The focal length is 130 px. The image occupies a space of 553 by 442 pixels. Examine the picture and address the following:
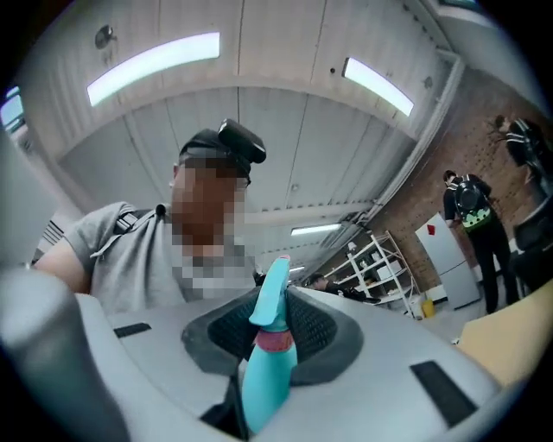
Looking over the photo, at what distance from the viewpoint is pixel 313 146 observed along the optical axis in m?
1.593

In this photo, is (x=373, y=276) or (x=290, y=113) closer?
(x=290, y=113)

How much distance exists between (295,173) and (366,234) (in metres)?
2.820

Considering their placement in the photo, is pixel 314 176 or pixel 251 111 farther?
pixel 314 176

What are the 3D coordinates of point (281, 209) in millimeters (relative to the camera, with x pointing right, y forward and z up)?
(115, 2529, 291)

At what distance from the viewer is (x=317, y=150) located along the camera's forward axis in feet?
5.449

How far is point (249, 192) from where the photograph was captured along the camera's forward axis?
6.604 feet

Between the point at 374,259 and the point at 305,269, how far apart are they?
3.465 metres

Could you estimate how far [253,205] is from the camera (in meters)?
2.265

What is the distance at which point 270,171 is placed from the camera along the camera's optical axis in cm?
179.6

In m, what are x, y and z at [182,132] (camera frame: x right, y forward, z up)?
(-0.996, 1.061, 0.990)

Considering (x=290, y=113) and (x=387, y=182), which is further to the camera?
(x=387, y=182)

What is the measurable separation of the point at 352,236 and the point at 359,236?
310 millimetres

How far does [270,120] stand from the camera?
1.229 meters

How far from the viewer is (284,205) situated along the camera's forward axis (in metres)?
2.463

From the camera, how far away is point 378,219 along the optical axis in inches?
110.96

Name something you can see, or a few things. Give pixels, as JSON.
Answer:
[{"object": "pink collar", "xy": [276, 338]}]

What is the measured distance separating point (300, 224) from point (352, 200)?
55.42 inches
